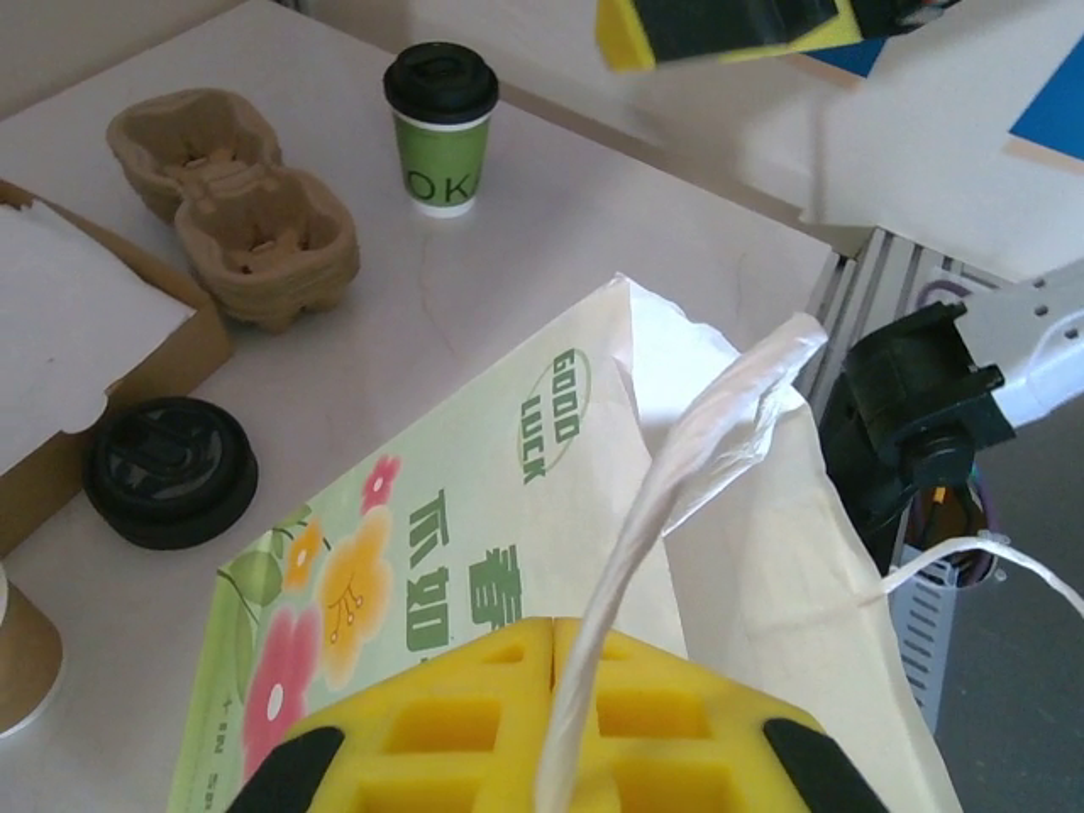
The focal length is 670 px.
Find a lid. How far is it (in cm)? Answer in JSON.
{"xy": [437, 83], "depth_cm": 49.5}
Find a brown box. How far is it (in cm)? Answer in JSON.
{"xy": [46, 478], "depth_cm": 37.8}
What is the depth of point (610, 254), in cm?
58.9
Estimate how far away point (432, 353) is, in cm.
50.3
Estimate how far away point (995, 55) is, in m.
0.524
